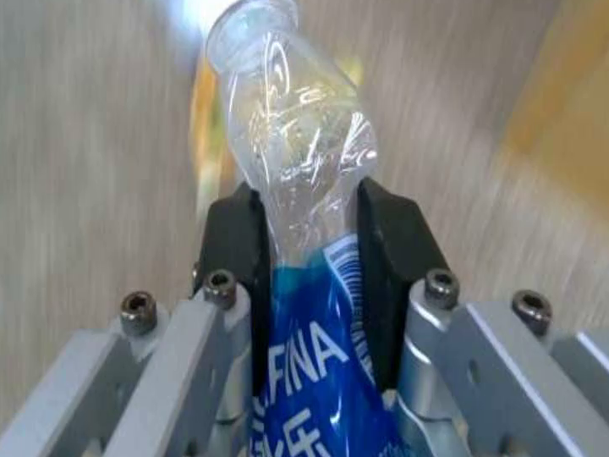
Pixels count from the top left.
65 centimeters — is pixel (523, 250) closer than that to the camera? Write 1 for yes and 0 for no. 1
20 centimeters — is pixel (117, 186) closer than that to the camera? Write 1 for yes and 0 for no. 0
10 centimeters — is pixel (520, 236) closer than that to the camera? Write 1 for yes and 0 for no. 0
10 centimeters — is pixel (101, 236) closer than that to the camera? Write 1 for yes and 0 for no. 0
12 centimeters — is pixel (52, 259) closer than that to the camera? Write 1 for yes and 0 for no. 0
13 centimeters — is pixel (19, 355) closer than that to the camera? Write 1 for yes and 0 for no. 0
